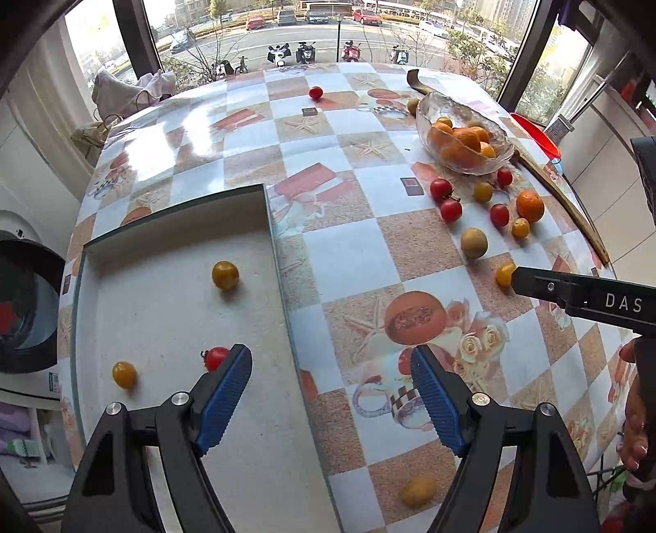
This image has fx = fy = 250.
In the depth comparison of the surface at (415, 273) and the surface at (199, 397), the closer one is the surface at (199, 397).
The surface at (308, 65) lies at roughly 33.4 cm from the camera.
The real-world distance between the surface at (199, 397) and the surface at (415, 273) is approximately 17.9 cm.
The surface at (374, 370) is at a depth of 17.2 cm.
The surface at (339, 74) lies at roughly 33.0 cm from the camera.
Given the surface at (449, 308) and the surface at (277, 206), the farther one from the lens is the surface at (277, 206).
